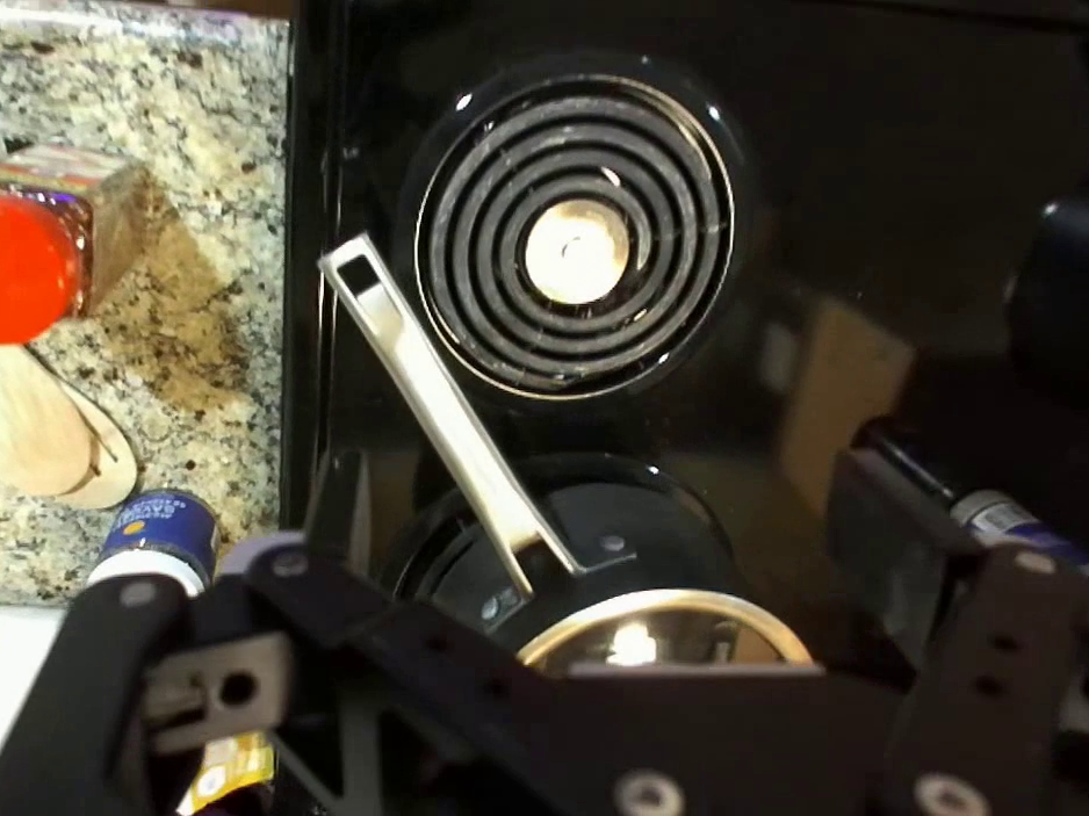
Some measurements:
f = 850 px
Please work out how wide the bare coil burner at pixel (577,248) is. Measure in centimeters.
15.9 centimeters

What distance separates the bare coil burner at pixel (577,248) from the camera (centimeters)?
43.1 centimeters

